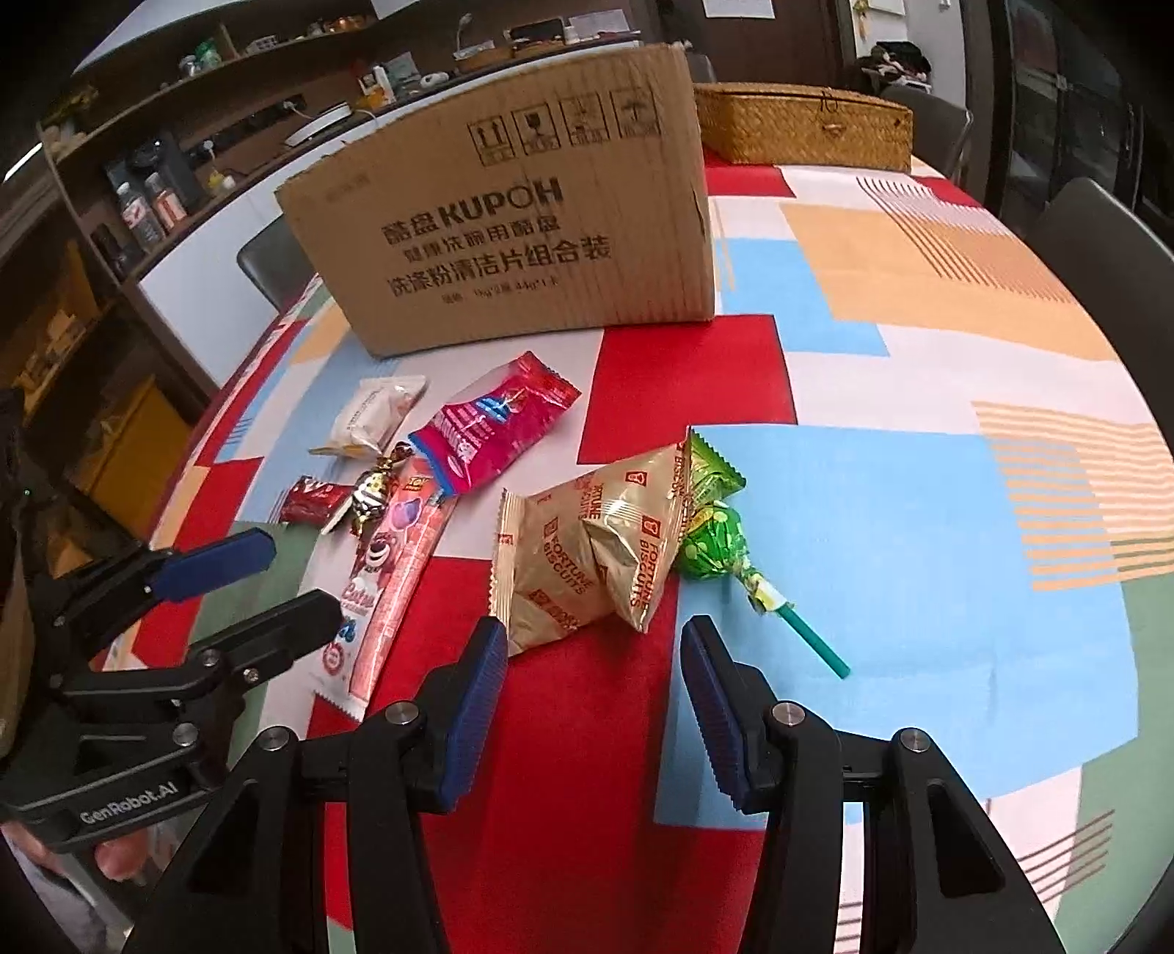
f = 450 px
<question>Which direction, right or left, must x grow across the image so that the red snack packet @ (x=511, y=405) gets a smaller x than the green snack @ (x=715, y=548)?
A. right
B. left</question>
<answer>A. right</answer>
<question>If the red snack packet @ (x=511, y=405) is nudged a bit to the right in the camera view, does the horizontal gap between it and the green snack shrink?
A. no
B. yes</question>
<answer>B. yes</answer>
